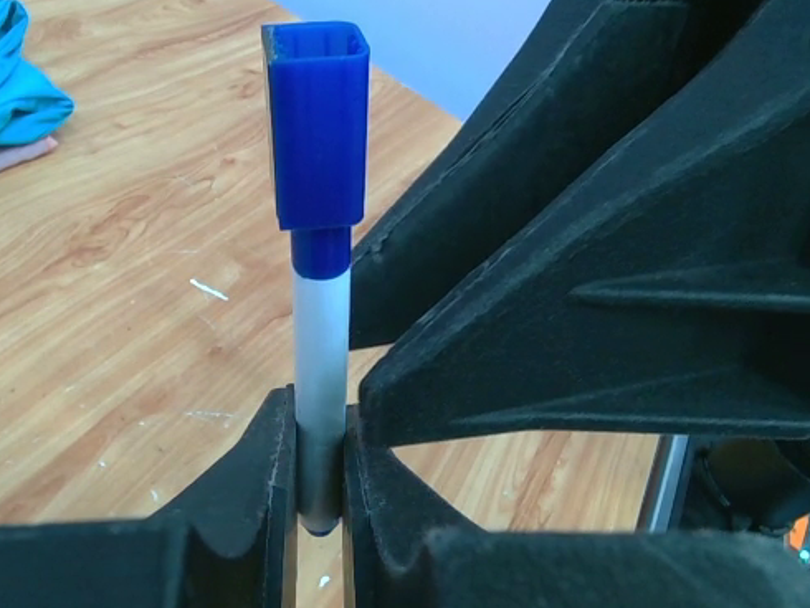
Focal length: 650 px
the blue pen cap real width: 0.4 in.
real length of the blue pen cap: 1.0 in.
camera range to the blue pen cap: 2.8 in.
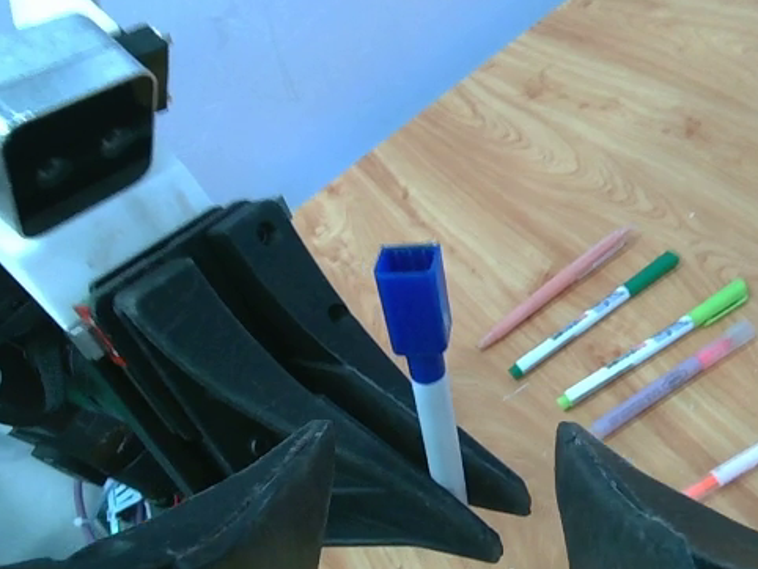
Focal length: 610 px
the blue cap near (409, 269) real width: 0.5 in.
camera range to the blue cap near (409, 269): 5.1 in.
